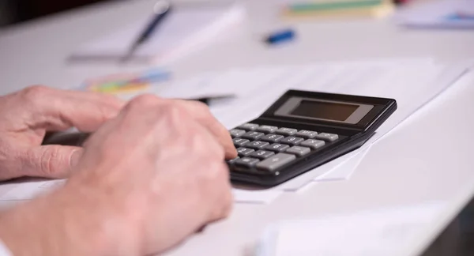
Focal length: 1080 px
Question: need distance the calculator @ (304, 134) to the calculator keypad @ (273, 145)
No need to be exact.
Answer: 1 inch

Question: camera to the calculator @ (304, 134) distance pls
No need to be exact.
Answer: 33 inches

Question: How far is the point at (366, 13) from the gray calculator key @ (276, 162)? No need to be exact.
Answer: 21 inches

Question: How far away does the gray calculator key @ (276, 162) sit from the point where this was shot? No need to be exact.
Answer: 31 inches

